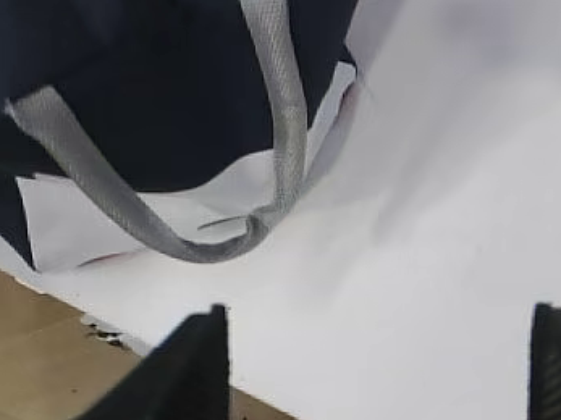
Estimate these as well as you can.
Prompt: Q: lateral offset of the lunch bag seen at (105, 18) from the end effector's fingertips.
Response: Left 10.2 centimetres

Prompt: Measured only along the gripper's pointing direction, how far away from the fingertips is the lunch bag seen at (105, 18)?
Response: 21.9 centimetres

